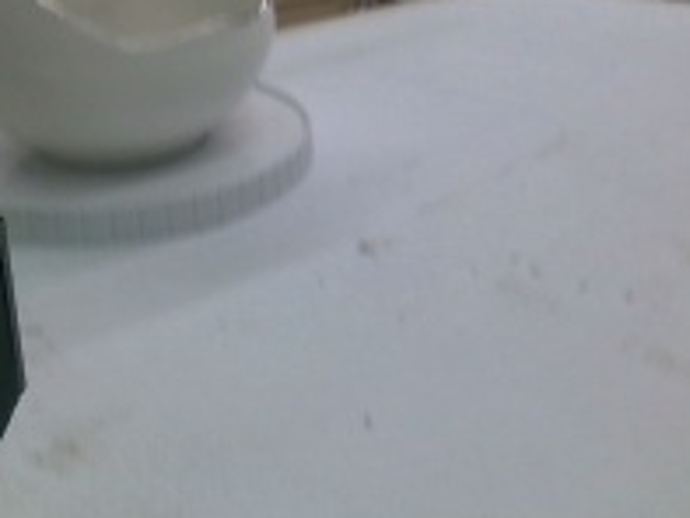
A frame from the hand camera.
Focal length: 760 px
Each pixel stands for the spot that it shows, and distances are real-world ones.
- est. distance the spot at 103,211 to the spot at 99,173: 1.3 inches
- the spot at 653,197 z-depth: 12.6 inches
- farther of the spot at 464,481 and the spot at 99,173: the spot at 99,173
- the spot at 653,197–the spot at 397,341 distance: 6.0 inches
